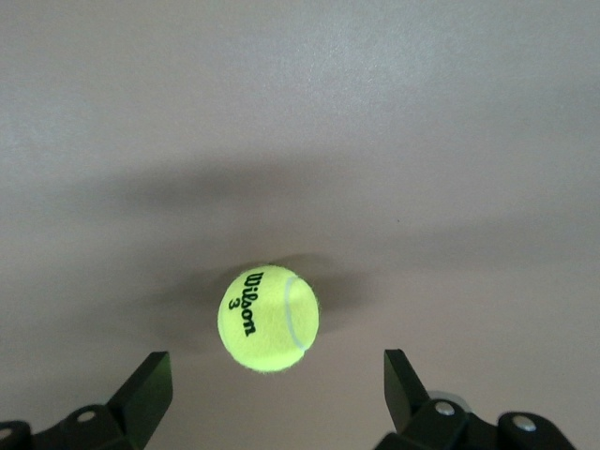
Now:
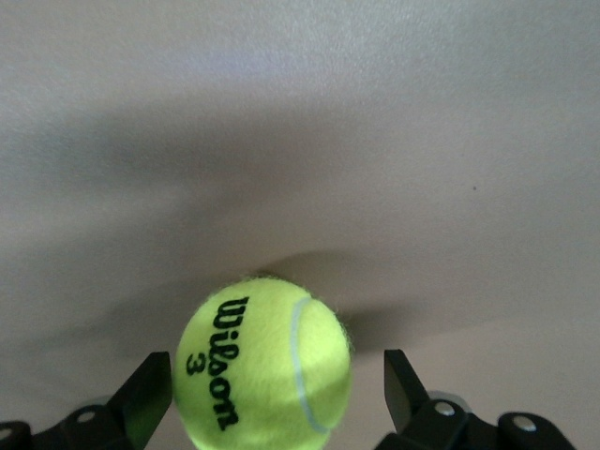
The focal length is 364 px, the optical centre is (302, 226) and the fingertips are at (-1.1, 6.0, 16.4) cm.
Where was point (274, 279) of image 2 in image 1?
[278, 266]
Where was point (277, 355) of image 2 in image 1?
[277, 300]
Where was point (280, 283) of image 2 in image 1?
[281, 268]
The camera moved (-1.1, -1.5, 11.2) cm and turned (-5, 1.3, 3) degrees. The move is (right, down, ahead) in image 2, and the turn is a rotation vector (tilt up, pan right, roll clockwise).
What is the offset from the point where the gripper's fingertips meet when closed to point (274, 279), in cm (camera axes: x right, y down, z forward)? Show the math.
In image 1: (278, 266)
Lens distortion: small
Without the rotation = (278, 266) rotated by (5, -1.3, -3) degrees = (271, 236)
Parallax in y = 236 - 279 = -43 px
Pixels from centre = 236 - 226 = 10 px
Depth = (focal length × move down - pixels from centre × move ahead) / parallax = (364 × (-1.5) - 10 × 11.2) / (-43) = (-546 - 112) / (-43) = -658 / (-43) = 15.3 cm
Right of the camera = (x - centre x) × depth / focal length = (274 - 302) × 15.3 / 364 = -1.2 cm
Down from the camera = (y - centre y) × depth / focal length = (279 - 226) × 15.3 / 364 = 2.2 cm
From the fingertips = (right, down, depth) - fingertips = (-1.2, 2.2, 15.3) - (-1.1, 6.0, 16.4) = (-0.1, -3.8, -1.1) cm
Is that point where the fingertips would close? no
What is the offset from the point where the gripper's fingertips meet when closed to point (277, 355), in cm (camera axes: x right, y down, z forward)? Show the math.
In image 1: (277, 300)
Lens distortion: small
Without the rotation = (277, 300) rotated by (5, -1.3, -3) degrees = (272, 269)
Parallax in y = 269 - 355 = -86 px
Pixels from centre = 269 - 226 = 43 px
Depth = (focal length × move down - pixels from centre × move ahead) / parallax = (364 × (-1.5) - 43 × 11.2) / (-86) = (-546 - 481.6) / (-86) = -1027.6 / (-86) = 11.9 cm
Right of the camera = (x - centre x) × depth / focal length = (277 - 302) × 11.9 / 364 = -0.8 cm
Down from the camera = (y - centre y) × depth / focal length = (355 - 226) × 11.9 / 364 = 4.2 cm
From the fingertips = (right, down, depth) - fingertips = (-0.8, 4.2, 11.9) - (-1.1, 6.0, 16.4) = (0.3, -1.8, -4.5) cm
Is that point where the fingertips would close? no
